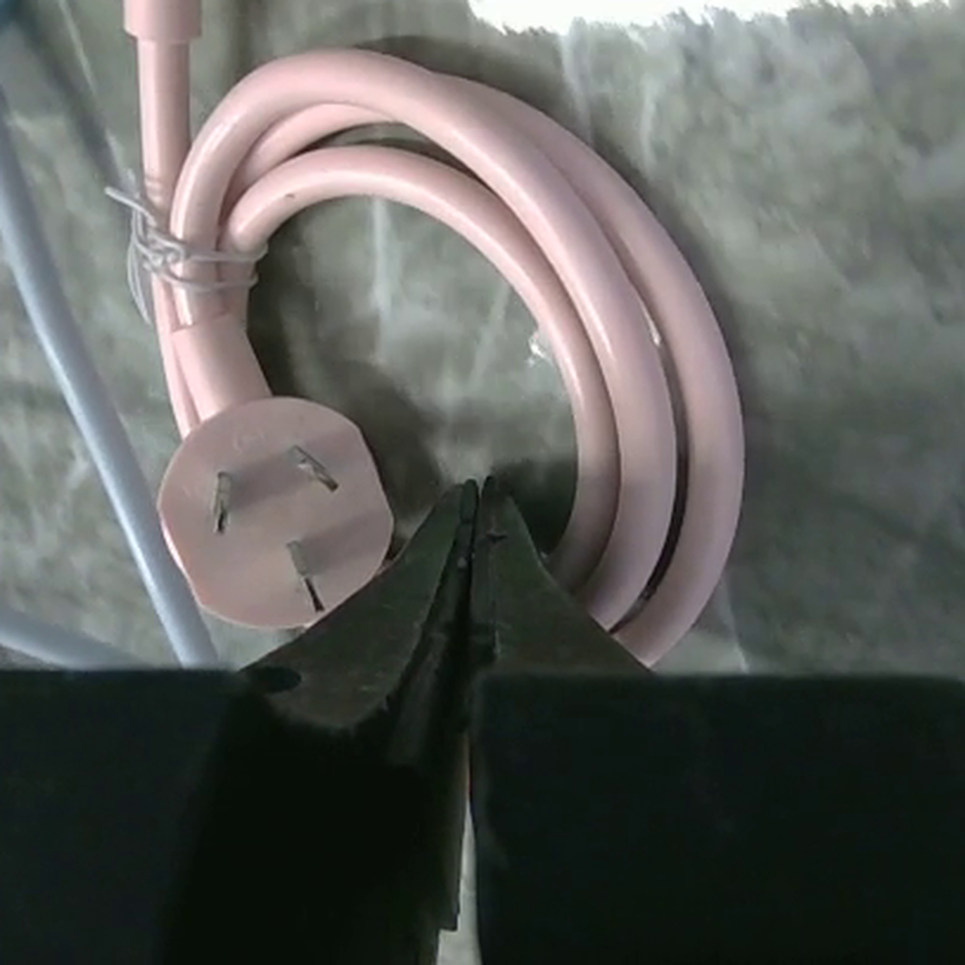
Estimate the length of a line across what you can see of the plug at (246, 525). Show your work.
Physical span ~ 3.2 cm
Edge pixels: (176, 561), (374, 462)
Apparent span = sqrt((374 - 176)**2 + (561 - 462)**2) = 221 px
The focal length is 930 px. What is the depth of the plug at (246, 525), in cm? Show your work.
Depth = focal length * physical span / apparent span = 930 * 3.2 / 221 = 13.5 cm
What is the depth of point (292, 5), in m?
0.131
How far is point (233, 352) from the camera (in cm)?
15.0
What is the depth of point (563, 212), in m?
0.109
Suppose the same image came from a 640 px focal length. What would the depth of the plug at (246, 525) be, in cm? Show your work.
Depth = focal length * physical span / apparent span = 640 * 3.2 / 221 = 9.3 cm
